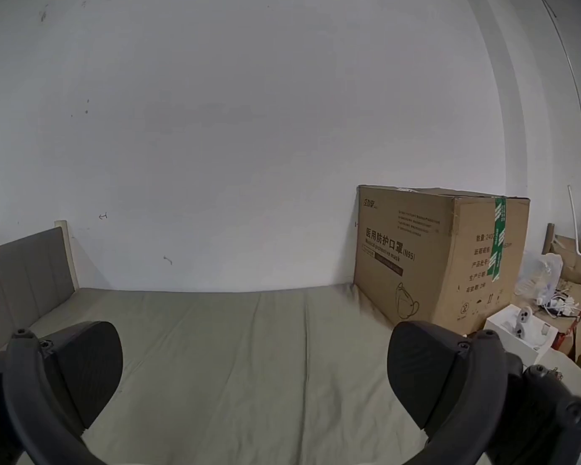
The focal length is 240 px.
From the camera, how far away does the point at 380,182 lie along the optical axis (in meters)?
1.154

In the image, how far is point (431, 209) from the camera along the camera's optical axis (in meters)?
0.654

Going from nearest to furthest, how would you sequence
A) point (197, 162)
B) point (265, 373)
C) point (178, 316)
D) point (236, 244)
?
point (265, 373) < point (178, 316) < point (197, 162) < point (236, 244)

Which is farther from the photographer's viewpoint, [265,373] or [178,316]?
[178,316]

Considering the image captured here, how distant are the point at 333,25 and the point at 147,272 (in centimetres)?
160.0

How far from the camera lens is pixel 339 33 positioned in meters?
0.938

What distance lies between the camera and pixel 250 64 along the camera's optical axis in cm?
90.5

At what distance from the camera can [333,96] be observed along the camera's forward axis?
1.011 metres

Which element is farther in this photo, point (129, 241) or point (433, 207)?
point (129, 241)

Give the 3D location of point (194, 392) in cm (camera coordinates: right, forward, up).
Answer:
(-22.9, 50.2, -42.6)

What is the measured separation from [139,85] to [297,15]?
0.875 meters

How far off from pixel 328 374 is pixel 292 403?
0.468ft

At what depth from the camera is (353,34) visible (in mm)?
949

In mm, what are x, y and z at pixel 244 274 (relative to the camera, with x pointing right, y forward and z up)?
(-215, 1119, -201)

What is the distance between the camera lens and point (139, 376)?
1.667 ft

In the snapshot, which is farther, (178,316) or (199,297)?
(199,297)

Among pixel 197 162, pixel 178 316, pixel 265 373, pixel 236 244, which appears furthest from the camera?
pixel 236 244

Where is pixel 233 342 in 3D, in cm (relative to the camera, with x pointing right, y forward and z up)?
(-17.9, 73.3, -37.4)

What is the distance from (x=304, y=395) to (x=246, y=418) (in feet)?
0.514

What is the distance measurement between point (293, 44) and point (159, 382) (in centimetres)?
143.8

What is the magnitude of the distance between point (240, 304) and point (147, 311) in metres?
0.406

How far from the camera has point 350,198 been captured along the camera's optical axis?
1.142 metres

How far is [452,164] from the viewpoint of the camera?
122.0cm
